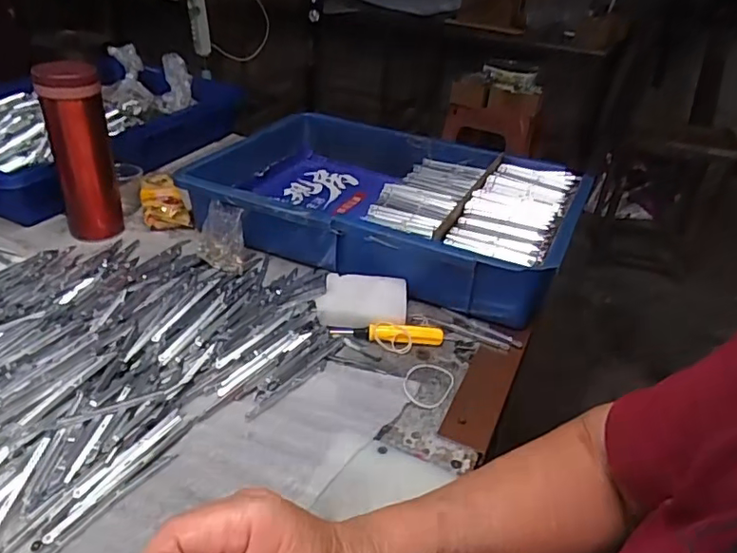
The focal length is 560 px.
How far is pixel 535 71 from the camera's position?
1.510 meters

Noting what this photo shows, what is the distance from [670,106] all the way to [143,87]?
1.404 metres

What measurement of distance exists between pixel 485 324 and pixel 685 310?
47.29 inches

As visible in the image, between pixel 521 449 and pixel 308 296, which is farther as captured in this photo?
pixel 308 296

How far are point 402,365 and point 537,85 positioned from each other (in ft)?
4.061

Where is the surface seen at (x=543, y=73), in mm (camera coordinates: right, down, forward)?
(476, -551, 1516)

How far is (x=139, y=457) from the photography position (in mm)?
387

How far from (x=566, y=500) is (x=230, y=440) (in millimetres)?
235

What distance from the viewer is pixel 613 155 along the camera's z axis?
63.49 inches

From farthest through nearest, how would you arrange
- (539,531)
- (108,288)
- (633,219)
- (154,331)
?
(633,219) → (108,288) → (154,331) → (539,531)

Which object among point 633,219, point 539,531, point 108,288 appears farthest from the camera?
point 633,219

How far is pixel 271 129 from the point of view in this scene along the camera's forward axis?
30.27 inches

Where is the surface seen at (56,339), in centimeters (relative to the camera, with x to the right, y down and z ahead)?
(-24.4, 4.9, 43.6)

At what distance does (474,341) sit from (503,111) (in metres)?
1.124

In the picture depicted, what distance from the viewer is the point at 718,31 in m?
1.541

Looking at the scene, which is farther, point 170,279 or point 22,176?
point 22,176

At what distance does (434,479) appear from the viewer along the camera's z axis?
0.390 m

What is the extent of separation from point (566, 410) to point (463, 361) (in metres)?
1.023

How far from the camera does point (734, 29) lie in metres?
1.537

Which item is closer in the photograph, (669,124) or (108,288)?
(108,288)

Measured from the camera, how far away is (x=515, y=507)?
0.311 metres

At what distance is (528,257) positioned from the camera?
52.0 cm

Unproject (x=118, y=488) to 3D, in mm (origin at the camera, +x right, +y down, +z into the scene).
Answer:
(-166, 141, 370)
